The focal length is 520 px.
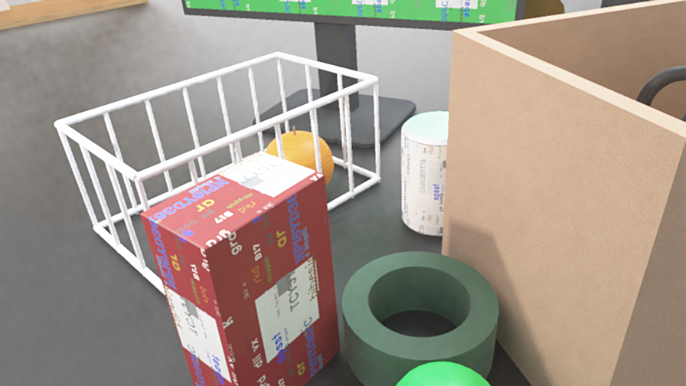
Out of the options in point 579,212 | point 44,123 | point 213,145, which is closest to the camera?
point 579,212

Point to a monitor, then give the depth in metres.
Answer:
(343, 51), 0.755 metres

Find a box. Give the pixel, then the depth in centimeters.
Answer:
(249, 273), 29.9 centimeters

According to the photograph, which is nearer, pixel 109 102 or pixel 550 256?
pixel 550 256

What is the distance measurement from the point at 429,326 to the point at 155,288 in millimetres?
256

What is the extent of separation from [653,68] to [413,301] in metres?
0.28

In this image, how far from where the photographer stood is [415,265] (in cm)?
41.9

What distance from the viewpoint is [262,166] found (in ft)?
1.12

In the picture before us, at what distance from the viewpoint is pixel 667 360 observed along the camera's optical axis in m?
0.29

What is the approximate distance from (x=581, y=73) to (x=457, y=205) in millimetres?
144

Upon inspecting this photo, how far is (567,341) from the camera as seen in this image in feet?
1.04

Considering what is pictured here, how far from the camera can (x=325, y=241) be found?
13.75 inches

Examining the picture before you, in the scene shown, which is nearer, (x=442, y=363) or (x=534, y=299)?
(x=442, y=363)

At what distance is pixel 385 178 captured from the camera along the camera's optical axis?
2.100ft

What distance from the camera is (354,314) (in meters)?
0.38

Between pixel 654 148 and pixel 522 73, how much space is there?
0.10 meters

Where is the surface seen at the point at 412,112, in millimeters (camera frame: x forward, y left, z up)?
(799, -107, 125)

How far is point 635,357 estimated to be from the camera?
282 mm

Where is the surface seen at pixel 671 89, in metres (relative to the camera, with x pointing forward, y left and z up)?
(0.453, -0.287, 0.090)
